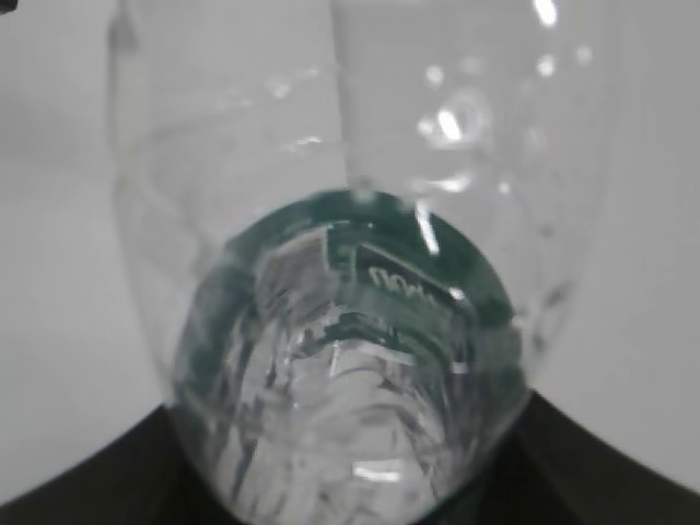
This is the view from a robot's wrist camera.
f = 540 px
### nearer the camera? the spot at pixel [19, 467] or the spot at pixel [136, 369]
The spot at pixel [19, 467].

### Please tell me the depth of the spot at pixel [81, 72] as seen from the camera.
385 mm.

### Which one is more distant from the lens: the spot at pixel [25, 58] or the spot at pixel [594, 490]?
The spot at pixel [25, 58].

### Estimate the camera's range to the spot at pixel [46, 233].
341 mm.

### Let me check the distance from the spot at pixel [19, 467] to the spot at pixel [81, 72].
260 mm.

